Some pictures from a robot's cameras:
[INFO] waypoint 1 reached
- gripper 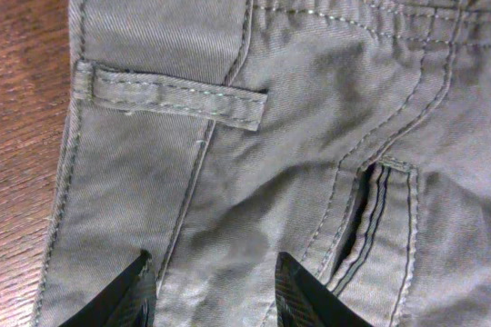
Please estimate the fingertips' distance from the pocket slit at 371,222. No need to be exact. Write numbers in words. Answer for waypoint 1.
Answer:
seven centimetres
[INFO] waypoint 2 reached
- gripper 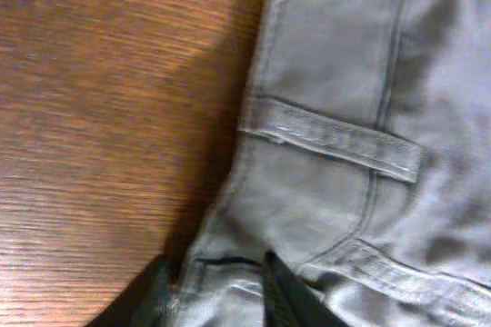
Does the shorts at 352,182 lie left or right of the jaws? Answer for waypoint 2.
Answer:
right
